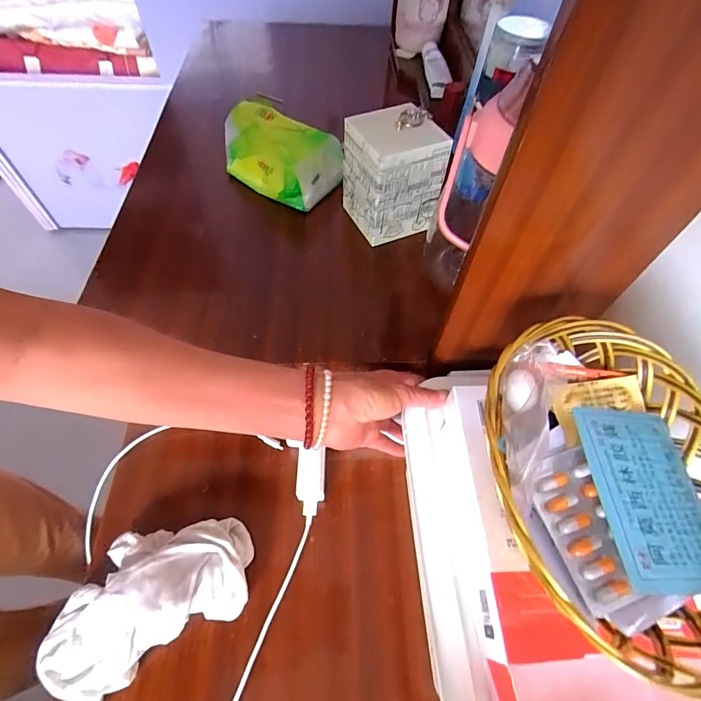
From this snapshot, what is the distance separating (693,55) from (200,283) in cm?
142.5

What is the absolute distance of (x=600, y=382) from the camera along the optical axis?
25.7 centimetres

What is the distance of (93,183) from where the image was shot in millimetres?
1186

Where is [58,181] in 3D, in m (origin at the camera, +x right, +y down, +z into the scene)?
(-0.896, -0.519, 1.171)

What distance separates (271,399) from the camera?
267mm

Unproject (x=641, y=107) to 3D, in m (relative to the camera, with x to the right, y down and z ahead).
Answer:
(0.130, -0.108, 0.170)

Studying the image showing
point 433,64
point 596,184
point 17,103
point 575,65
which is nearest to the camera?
point 575,65

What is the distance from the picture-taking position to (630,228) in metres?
0.226

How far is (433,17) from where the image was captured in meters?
0.570

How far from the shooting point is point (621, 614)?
199 mm

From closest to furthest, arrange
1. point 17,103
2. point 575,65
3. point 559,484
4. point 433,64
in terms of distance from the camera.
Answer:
point 575,65
point 559,484
point 433,64
point 17,103

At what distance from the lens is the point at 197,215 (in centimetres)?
136.8

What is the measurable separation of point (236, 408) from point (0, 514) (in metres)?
0.392

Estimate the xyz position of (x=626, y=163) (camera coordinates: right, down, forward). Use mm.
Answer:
(138, -94, 191)

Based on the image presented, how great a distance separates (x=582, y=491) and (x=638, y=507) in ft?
0.088

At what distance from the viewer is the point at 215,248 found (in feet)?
4.379

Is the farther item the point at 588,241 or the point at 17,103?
the point at 17,103

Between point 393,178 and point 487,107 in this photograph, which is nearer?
point 487,107

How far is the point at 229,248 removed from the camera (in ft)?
4.430

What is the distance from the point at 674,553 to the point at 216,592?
368mm

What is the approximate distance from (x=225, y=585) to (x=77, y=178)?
1308 millimetres

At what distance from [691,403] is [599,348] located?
0.190 feet
